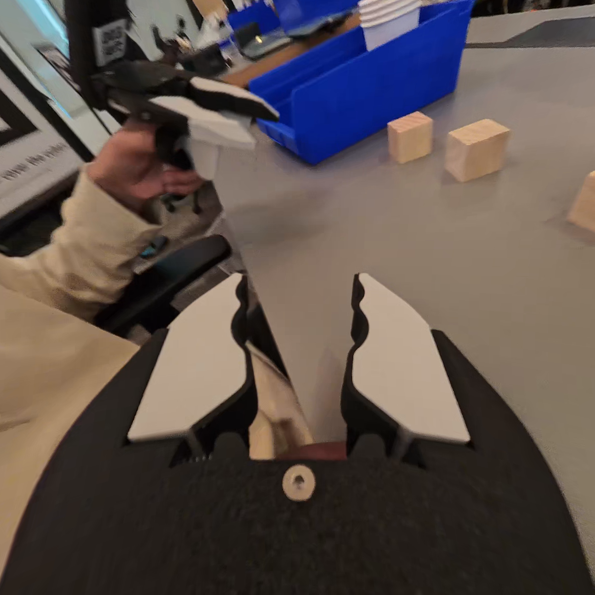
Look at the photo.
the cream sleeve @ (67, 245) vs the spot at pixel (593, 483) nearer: The spot at pixel (593, 483).
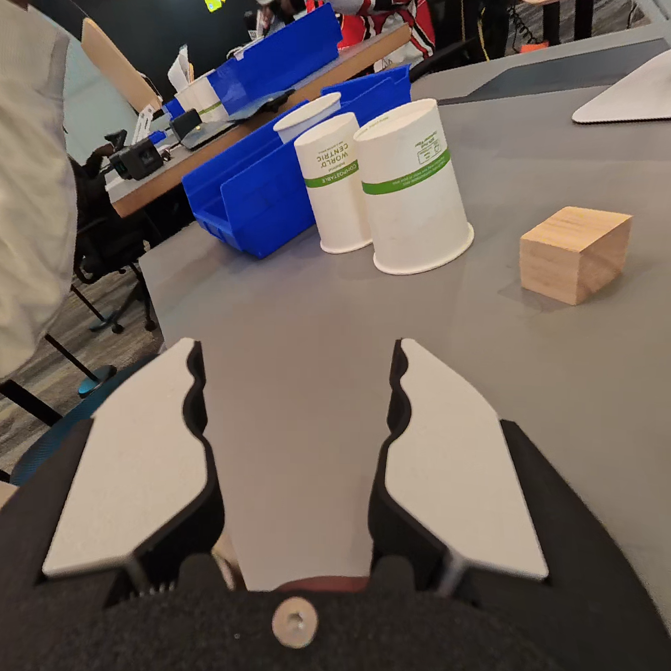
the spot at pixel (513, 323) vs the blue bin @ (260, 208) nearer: The spot at pixel (513, 323).
